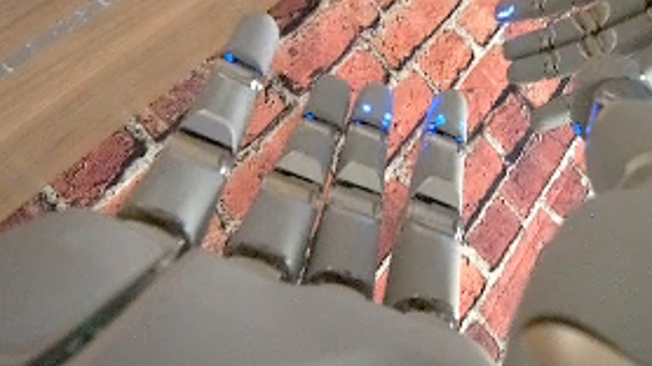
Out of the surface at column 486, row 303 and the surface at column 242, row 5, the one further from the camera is the surface at column 486, row 303.
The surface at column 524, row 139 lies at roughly 0.771m from the camera.
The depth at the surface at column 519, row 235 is 0.732m.
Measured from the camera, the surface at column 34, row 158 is 0.490m away.
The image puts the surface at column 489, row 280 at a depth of 0.702m.
